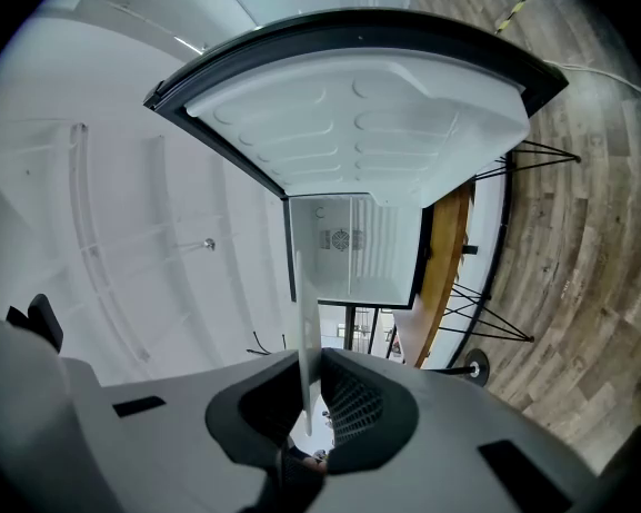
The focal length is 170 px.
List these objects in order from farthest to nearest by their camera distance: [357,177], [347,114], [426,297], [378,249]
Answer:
[378,249] → [426,297] → [357,177] → [347,114]

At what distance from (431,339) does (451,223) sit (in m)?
0.444

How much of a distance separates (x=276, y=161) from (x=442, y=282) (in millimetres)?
611

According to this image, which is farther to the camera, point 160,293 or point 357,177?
point 160,293

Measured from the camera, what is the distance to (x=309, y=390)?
0.087 m

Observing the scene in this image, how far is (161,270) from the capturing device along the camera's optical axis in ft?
7.380

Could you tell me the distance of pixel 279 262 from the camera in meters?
5.358

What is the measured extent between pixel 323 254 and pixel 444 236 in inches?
23.37

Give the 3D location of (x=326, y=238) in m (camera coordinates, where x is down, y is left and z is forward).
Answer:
(-0.096, -0.030, 0.898)

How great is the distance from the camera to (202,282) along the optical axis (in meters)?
3.171

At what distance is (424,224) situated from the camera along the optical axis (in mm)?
579

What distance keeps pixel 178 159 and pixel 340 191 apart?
3710 mm

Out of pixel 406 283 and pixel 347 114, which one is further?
pixel 406 283

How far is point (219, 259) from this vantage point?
3.650m

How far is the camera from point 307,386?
0.086 meters

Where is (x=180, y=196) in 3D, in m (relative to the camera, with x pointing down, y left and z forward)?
(-1.184, 2.668, 2.553)

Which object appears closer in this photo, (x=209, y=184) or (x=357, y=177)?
(x=357, y=177)

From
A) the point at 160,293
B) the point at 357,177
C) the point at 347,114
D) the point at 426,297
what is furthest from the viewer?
the point at 160,293

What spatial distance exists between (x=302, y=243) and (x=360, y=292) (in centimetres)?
36.6

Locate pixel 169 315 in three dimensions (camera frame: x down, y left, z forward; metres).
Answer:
(1.061, 2.767, 2.318)

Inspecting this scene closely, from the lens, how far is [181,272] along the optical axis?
265.8cm

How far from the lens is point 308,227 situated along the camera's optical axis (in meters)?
0.820

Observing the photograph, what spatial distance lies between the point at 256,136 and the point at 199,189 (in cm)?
384.8
